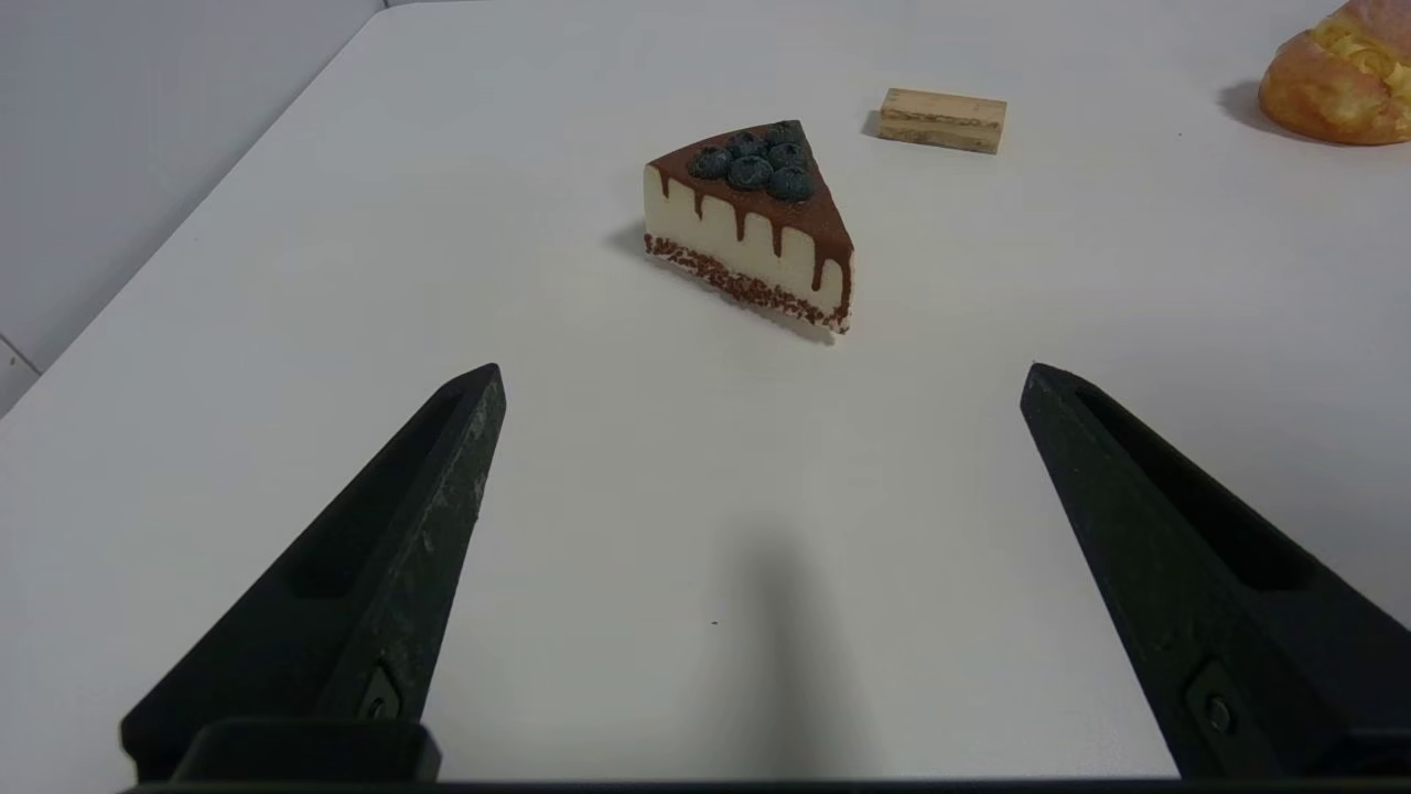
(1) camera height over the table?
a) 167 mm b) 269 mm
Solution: a)
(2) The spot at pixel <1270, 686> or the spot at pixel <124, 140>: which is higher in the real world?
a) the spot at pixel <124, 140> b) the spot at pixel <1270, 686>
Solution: b)
